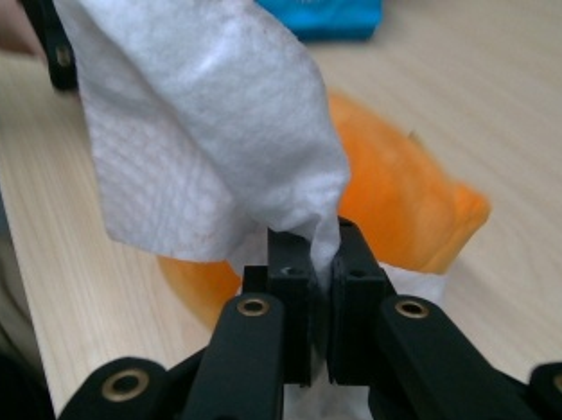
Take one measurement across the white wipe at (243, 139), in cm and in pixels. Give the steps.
Real size ≈ 5.9 cm
Edges: (90, 139), (338, 139)
Apparent size = 338 − 90 = 248 px
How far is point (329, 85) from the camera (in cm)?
32.0
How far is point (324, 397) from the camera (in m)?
0.084
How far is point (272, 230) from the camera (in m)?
0.095
